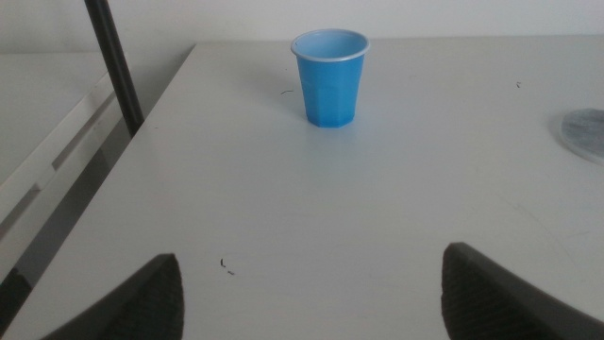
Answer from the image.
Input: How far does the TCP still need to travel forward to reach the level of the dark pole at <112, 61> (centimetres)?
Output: Close to 31.8 cm.
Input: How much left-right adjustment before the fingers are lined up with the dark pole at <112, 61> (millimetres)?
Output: Roughly 182 mm left.
